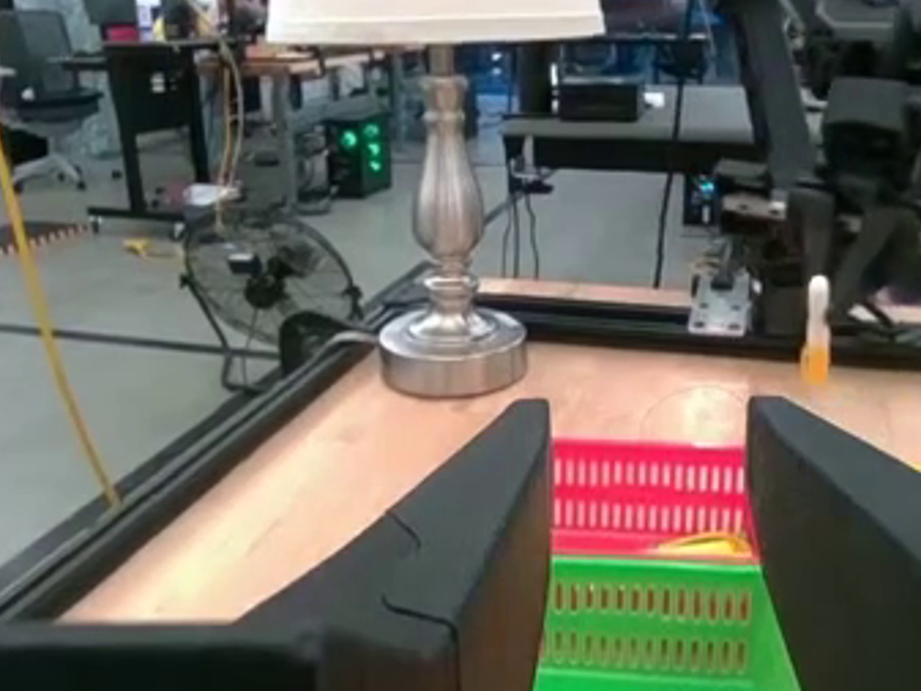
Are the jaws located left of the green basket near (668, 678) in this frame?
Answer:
yes
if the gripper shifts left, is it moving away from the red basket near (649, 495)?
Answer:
yes
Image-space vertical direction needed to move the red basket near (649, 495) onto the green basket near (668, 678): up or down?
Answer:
down
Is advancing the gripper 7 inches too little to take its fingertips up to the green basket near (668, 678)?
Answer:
yes
